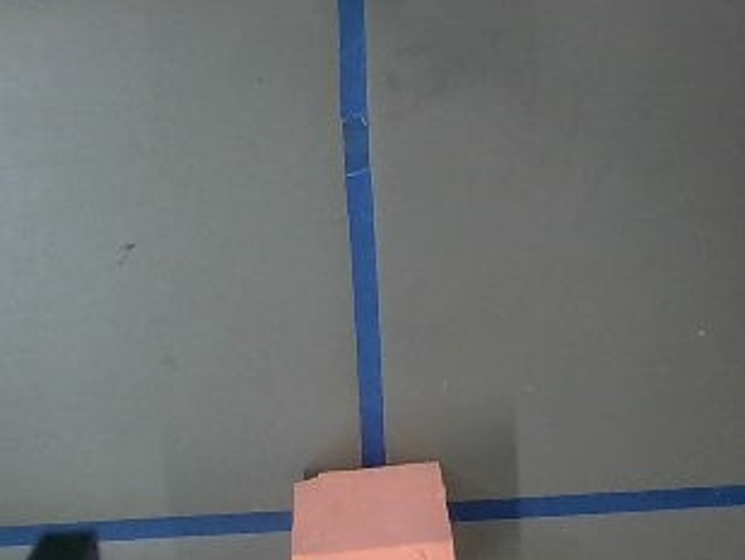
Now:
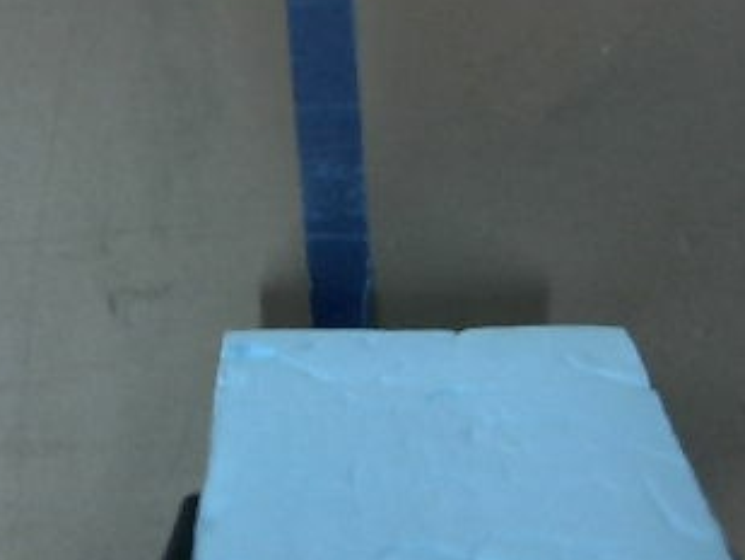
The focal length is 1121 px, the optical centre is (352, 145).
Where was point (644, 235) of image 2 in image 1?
out of view
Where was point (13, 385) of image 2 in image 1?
out of view
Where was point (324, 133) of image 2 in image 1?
out of view
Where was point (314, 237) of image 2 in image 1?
out of view
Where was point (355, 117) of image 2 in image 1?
out of view
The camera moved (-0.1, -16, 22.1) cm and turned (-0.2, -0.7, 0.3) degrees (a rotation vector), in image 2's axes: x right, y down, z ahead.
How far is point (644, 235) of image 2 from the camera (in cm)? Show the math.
Same point in image 1: out of view, so can't triangulate
Depth ~ 18.2 cm
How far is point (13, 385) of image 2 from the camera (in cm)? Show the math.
Same point in image 1: out of view, so can't triangulate
Depth ~ 19.0 cm
